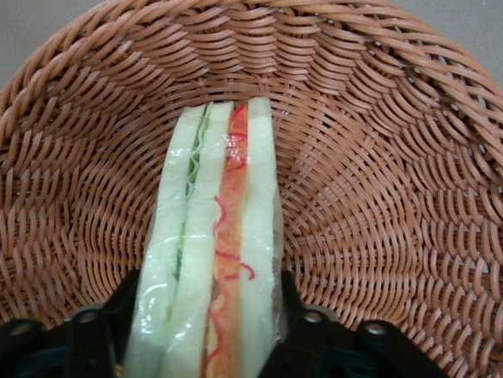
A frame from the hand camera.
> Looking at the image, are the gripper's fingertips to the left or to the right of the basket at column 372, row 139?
left
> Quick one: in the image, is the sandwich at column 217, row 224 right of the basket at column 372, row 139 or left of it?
left
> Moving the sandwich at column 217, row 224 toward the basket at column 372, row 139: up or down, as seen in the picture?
up
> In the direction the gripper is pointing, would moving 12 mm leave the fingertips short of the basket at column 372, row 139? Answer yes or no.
yes
